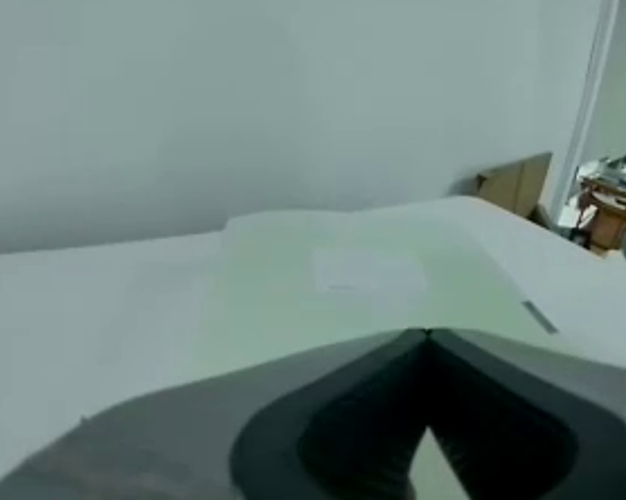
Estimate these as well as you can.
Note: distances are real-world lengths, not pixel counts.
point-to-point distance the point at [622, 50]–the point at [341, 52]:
239.9 centimetres.
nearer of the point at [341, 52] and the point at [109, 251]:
The point at [109, 251].
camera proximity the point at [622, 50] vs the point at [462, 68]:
The point at [462, 68].
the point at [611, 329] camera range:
28.2 centimetres.
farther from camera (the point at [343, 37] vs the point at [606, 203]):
The point at [606, 203].
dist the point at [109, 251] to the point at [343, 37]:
44.7 centimetres.
